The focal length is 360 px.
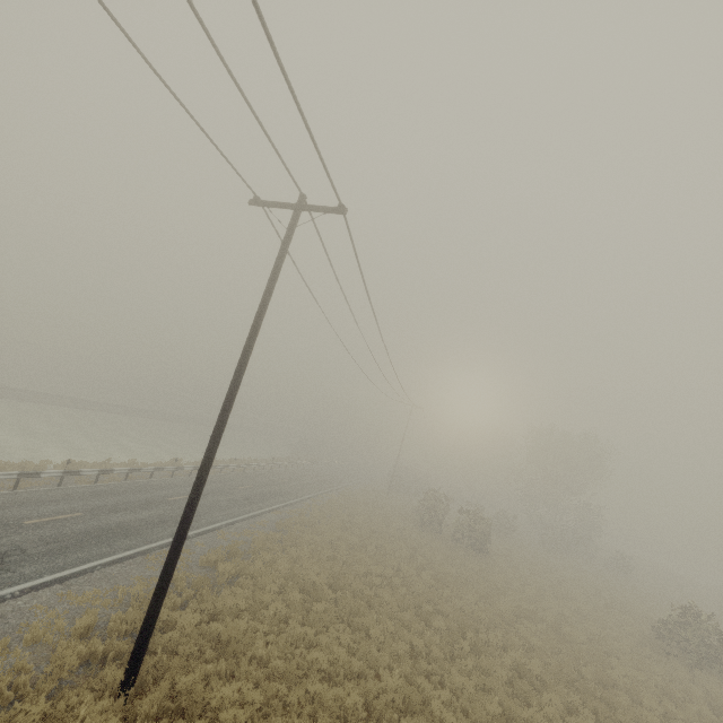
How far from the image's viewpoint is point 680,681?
1552cm

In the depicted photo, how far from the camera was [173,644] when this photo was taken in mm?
9539

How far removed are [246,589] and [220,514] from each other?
791 cm

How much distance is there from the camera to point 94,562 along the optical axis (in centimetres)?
1208

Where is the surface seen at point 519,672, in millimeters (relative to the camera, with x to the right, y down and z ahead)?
(5711, 11280, 13102)

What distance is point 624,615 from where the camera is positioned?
2183 centimetres

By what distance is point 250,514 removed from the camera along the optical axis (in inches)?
866

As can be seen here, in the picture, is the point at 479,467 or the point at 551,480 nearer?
the point at 551,480

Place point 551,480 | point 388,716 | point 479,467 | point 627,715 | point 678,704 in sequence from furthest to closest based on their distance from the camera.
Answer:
point 479,467 > point 551,480 > point 678,704 > point 627,715 > point 388,716

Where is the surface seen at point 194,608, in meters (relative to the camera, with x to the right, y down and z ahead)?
(-5.04, 7.47, 10.94)

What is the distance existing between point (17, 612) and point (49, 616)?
2.35 ft

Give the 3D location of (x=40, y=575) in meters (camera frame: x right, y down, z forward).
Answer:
(-9.39, 6.25, 10.56)

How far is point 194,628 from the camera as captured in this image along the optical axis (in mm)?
9992

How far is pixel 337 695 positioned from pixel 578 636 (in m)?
13.9

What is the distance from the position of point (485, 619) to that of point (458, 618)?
1418mm

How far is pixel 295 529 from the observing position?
2130 centimetres

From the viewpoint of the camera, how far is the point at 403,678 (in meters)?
10.6

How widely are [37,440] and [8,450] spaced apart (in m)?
5.33

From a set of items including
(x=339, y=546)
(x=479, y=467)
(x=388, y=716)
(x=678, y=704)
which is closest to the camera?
(x=388, y=716)

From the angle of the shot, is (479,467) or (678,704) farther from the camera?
(479,467)

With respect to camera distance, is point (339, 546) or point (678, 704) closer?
point (678, 704)
